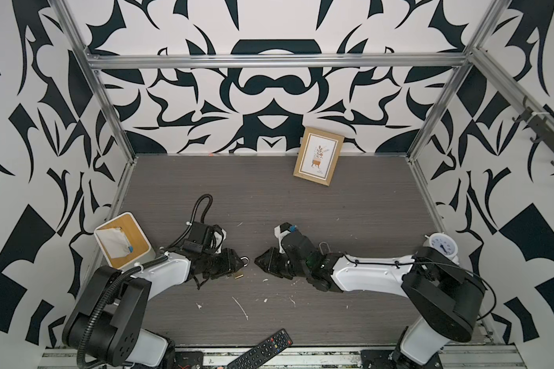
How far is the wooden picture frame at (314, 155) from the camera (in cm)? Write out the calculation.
Physical size ≈ 19.5 cm
Endpoints: (307, 180), (322, 130)
Apparent size = sqrt((322 - 307)^2 + (180 - 130)^2) = 52 px
Focal length ≈ 300 px
Distance = focal length * physical size / apparent size = 300 * 19.5 / 52 = 112.5 cm
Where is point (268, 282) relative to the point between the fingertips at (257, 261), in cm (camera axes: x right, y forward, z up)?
3.3, 2.4, -7.0
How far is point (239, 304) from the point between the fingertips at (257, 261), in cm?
13.3
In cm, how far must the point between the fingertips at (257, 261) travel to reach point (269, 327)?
18.1
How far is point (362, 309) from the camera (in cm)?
85.5
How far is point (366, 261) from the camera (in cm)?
59.0
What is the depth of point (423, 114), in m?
1.15
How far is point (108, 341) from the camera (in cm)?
43.0
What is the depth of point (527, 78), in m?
0.76
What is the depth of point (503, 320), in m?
0.83
